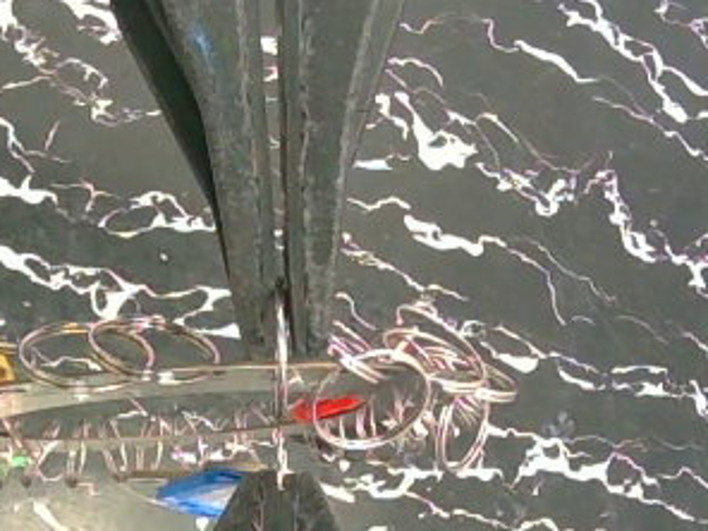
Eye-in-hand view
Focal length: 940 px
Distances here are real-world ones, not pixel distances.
distance point (15, 25) and point (462, 130)
255 mm.
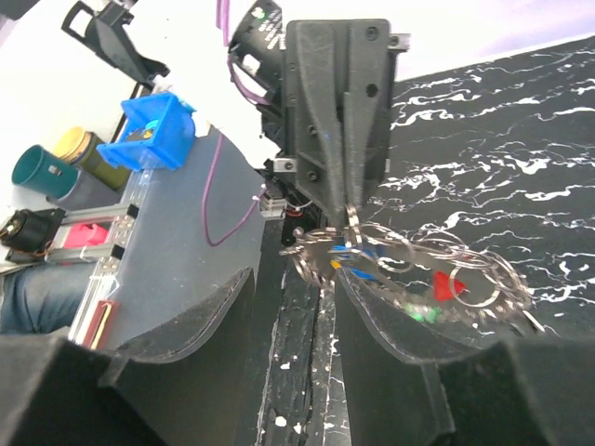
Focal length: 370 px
distance point (187, 307) and point (18, 213)
602 mm.
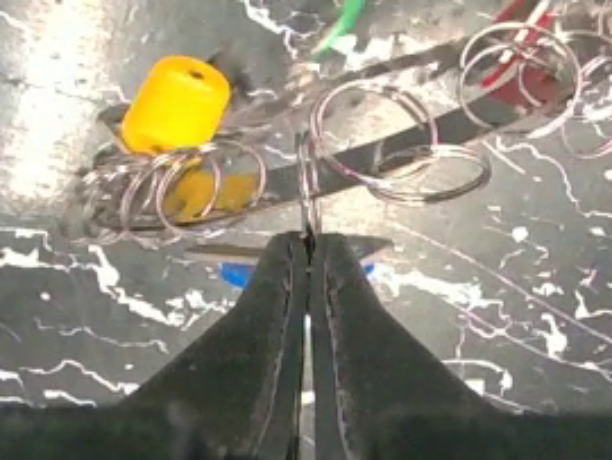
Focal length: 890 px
distance point (87, 420) and point (100, 395)
408 mm.
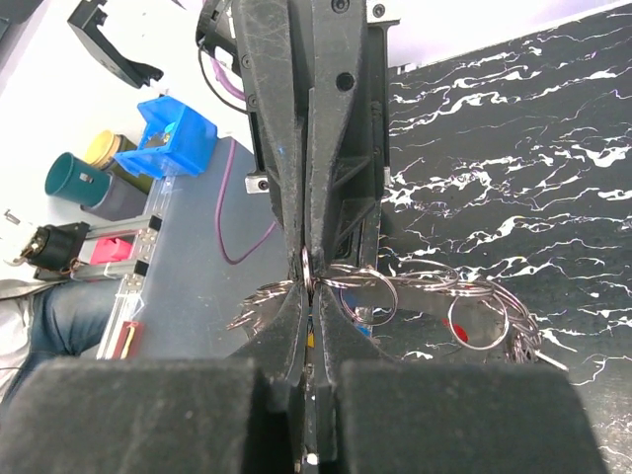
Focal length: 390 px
distance point (43, 66) and point (588, 285)
2592 mm.
